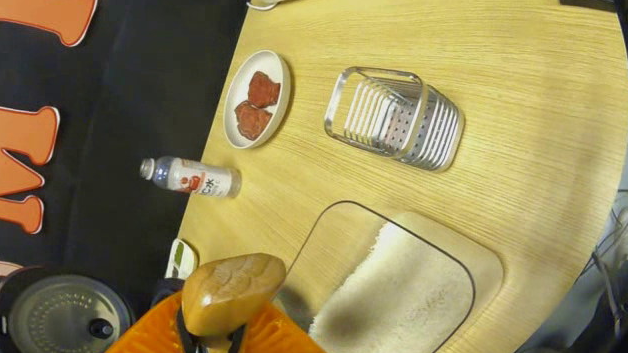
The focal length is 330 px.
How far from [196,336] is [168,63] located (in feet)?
2.319

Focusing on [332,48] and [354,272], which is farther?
[332,48]

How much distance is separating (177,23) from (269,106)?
344 mm

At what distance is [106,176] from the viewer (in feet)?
2.132

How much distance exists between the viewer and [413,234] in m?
0.321

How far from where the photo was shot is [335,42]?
0.446 m

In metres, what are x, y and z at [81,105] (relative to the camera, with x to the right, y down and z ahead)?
(-0.497, -0.174, 0.549)

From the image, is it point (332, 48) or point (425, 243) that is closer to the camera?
point (425, 243)

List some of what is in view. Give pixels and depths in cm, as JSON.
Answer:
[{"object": "chopstick holder", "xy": [395, 119], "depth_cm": 34.8}, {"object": "wooden spoon", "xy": [233, 293], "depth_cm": 10.1}]

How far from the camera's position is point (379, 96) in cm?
33.6

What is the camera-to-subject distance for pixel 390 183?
14.24 inches

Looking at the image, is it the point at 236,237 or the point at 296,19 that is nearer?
the point at 296,19

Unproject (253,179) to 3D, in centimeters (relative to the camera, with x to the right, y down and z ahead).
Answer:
(-10.9, 0.7, 57.7)

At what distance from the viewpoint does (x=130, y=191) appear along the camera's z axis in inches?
27.72

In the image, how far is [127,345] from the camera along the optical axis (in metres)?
0.081

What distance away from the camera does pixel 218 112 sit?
0.733 meters

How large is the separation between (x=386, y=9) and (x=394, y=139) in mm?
200

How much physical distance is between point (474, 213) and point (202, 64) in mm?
674
